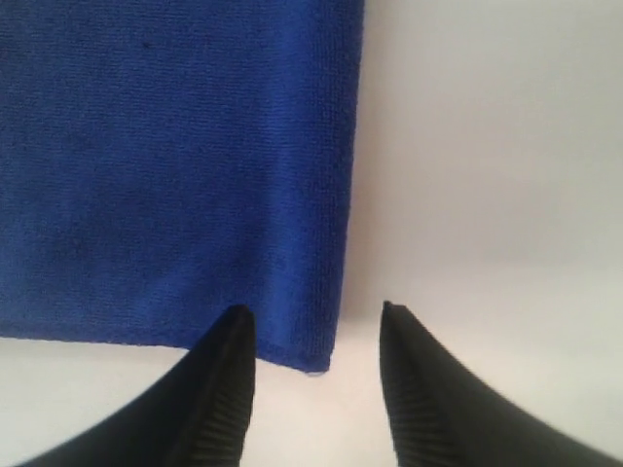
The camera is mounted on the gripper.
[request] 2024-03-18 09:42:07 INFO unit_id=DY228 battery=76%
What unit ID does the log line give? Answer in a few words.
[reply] The unit ID is DY228
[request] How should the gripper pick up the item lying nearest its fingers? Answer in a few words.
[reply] Pinch the corner and lift gently
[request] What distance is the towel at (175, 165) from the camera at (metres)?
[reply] I'd say 0.148 meters.
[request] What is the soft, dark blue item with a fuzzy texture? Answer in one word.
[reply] Towel
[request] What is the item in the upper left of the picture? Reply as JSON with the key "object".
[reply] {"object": "towel"}
